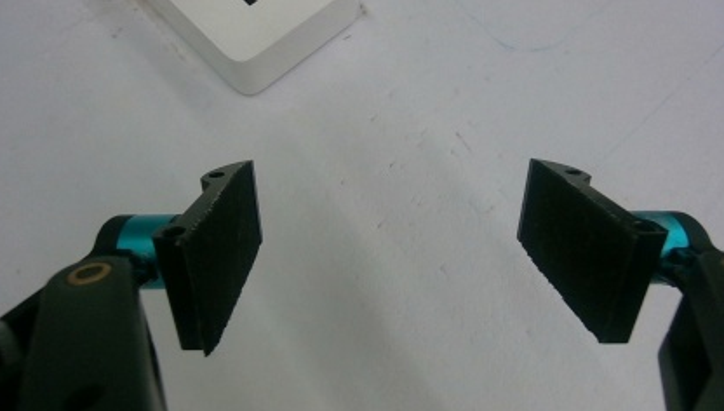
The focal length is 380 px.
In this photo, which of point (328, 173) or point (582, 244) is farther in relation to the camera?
point (328, 173)

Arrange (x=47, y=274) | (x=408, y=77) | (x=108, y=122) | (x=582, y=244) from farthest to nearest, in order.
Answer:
(x=408, y=77), (x=108, y=122), (x=47, y=274), (x=582, y=244)

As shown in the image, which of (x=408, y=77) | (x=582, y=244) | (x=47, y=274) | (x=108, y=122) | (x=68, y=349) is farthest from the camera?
(x=408, y=77)

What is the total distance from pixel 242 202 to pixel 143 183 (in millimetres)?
108

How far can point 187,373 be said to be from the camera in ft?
0.533

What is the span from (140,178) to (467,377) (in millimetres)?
183

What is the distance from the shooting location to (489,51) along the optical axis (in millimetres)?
229

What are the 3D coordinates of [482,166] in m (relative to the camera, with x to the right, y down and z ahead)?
(0.066, -0.022, 0.208)

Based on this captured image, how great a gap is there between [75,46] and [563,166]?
9.17 inches

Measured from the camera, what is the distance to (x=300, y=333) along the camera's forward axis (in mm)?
173

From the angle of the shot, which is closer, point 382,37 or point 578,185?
point 578,185

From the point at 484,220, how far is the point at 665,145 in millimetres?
131

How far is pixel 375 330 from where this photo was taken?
178 millimetres

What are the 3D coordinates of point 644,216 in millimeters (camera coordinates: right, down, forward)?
(64, 3, 85)

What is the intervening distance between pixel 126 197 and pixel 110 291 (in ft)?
0.443

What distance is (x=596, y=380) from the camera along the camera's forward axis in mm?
187

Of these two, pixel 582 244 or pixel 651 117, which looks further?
pixel 651 117

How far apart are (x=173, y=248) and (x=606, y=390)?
21.2cm

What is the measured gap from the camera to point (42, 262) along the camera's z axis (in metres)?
0.165

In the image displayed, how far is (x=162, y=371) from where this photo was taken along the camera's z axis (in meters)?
0.161

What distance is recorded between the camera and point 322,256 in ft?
0.602

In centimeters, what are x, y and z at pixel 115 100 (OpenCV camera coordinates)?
(-12.4, -5.3, 18.8)

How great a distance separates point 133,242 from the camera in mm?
82
